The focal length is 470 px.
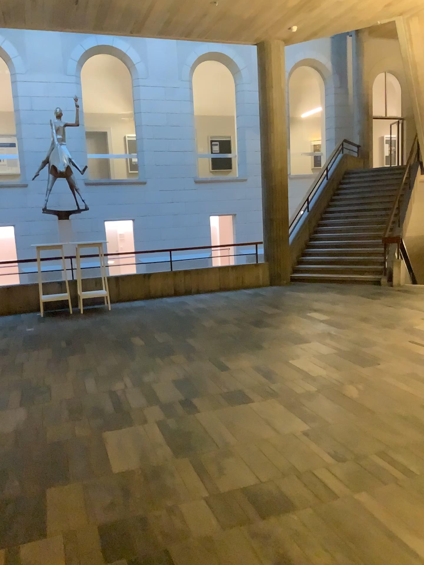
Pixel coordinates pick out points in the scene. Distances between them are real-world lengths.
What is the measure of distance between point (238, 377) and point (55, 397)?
5.41 feet

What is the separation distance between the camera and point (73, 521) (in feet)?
8.00

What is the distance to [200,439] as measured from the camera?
3.24m

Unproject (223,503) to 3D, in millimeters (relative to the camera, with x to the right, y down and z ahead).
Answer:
(65, 1223, 2529)

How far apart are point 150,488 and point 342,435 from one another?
1358mm

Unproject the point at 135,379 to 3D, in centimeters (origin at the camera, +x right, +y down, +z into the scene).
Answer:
(-72, 98, 446)

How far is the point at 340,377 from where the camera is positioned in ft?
14.0

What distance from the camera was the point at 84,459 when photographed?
3.05 m

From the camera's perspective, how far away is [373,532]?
7.39ft

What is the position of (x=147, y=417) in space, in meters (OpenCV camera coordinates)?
(-0.49, 1.09, 3.63)

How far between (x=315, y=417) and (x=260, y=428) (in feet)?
1.47

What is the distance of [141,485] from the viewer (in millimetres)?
2729

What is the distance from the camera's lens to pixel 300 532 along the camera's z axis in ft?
7.45

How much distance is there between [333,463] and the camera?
2863 millimetres

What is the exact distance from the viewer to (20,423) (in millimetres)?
3619
